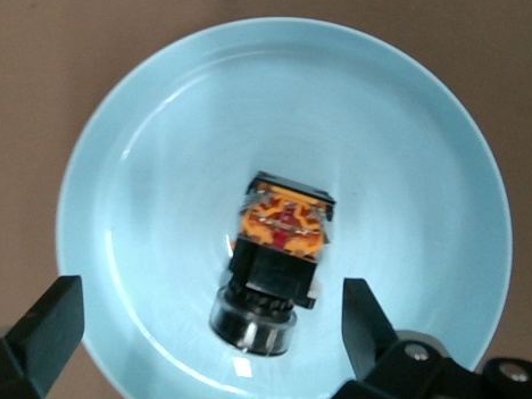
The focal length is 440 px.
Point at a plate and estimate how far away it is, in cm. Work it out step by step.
Position in the image: (202, 132)
Opposite edges: (58, 210), (508, 210)
Span in the image = 508 − 58 = 450 px
Real span ≈ 18.3 cm
Depth = focal length × real span ÷ span in the image = 440 × 18.3 ÷ 450 = 17.9 cm
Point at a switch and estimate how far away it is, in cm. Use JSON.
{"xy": [276, 249], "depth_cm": 17.0}
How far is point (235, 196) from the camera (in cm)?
19.5
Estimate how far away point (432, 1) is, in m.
0.191
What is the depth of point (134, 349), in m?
0.196
